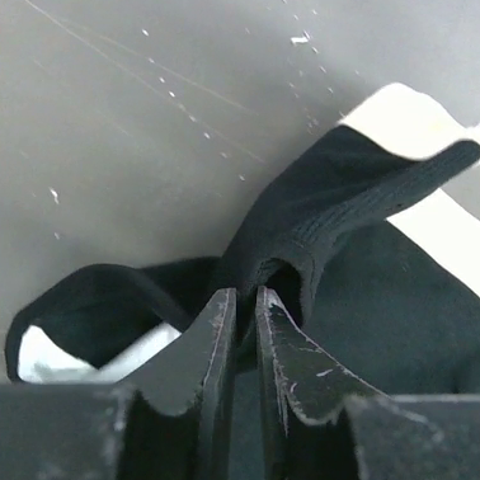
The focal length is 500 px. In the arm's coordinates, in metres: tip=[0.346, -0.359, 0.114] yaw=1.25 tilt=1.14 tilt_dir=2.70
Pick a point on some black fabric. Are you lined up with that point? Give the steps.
Black fabric: at (267, 266)
Where the gripper would land if lowered vertically: (197, 325)
Gap right in the image: about 0.004 m
Gap up in the image: about 0.009 m
Image right, in the arm's axes = (cos(yaw), sin(yaw)) = (cos(1.25), sin(1.25)) = (0.315, 0.949)
Image up, in the arm's axes = (-sin(yaw), cos(yaw)) = (-0.949, 0.315)
Move = gap right * image right + gap up * image up = 0.004 * (0.315, 0.949) + 0.009 * (-0.949, 0.315) = (-0.007, 0.007) m
Target = tip + move = (0.346, -0.359) + (-0.007, 0.007) = (0.339, -0.352) m
Length of the move = sqrt((-0.007)^2 + 0.007^2) = 0.010 m
Lined up (within 0.02 m)? 0.010 < 0.02, so yes
